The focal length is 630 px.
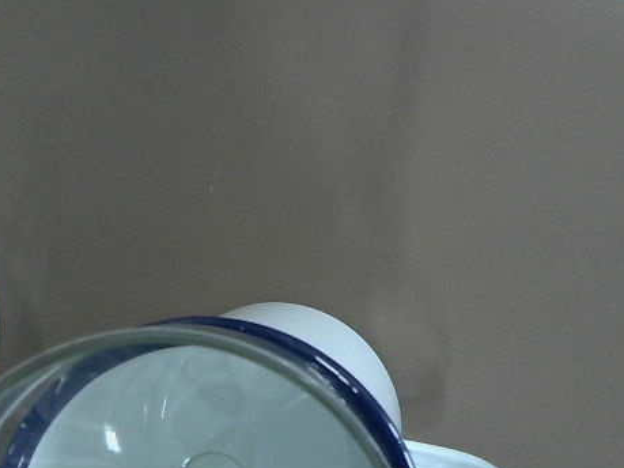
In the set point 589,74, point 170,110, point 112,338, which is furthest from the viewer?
point 170,110

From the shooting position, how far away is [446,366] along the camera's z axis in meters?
0.243

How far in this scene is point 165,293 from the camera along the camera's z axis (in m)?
0.259

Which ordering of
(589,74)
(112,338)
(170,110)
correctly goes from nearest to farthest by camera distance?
(112,338) < (589,74) < (170,110)

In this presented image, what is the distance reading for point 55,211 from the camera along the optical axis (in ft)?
0.871

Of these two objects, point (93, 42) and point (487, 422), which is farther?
point (93, 42)

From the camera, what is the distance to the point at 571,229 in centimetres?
23.6

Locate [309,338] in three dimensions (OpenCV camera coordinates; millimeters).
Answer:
(-1, 38, 232)

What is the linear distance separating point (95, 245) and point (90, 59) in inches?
3.00

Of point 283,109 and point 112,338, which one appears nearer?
point 112,338

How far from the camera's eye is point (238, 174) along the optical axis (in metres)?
0.255

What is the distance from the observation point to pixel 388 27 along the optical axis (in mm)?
246

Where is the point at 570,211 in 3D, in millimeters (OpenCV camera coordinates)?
(99, -9, 236)

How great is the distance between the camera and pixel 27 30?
267mm

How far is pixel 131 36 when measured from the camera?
26.1 centimetres

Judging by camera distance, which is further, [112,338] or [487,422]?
[487,422]

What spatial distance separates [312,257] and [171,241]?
0.057 metres

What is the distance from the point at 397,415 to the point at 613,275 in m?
0.098

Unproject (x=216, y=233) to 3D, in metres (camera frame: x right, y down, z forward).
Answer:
(-0.038, 0.000, 0.256)

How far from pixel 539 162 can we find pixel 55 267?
198 mm

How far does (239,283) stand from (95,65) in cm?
10.7

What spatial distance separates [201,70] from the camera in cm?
25.7

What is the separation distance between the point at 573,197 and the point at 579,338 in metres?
0.054
